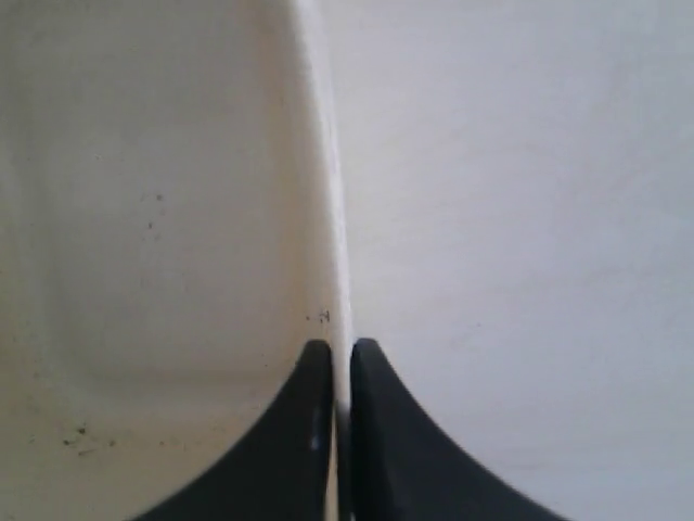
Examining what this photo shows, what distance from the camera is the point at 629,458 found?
24.3 cm

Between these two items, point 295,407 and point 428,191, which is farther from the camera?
point 428,191

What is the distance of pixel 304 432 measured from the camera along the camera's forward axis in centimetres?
8.0

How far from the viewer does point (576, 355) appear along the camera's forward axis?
236mm

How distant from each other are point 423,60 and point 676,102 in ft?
0.327

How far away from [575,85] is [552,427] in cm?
14.9

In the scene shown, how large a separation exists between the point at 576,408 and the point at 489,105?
139 millimetres

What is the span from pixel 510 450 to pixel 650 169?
137 mm

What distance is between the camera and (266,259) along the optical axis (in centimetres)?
20.3

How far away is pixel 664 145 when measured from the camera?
8.45 inches

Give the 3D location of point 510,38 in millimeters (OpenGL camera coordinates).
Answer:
(65, 79, -212)

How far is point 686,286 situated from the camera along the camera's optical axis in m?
0.225

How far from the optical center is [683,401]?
23.5 centimetres

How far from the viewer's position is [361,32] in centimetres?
21.6

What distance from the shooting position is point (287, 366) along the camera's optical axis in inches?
8.45

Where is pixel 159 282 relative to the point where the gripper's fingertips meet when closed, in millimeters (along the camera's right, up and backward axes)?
(-70, 15, -84)

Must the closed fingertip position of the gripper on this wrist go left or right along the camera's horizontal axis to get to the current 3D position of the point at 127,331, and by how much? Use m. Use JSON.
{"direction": "left", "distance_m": 0.084}

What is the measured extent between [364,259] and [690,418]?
159 millimetres

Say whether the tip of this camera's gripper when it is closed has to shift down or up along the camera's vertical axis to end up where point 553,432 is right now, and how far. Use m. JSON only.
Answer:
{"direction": "down", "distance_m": 0.056}

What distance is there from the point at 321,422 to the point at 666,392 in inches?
8.35

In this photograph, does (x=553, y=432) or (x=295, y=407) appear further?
(x=553, y=432)

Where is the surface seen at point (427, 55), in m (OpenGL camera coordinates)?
(0.033, 0.074, -0.216)

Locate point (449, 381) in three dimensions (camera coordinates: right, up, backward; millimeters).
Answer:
(47, -65, -244)

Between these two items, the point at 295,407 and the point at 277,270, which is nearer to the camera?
the point at 295,407

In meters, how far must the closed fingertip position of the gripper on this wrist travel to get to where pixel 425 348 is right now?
0.128
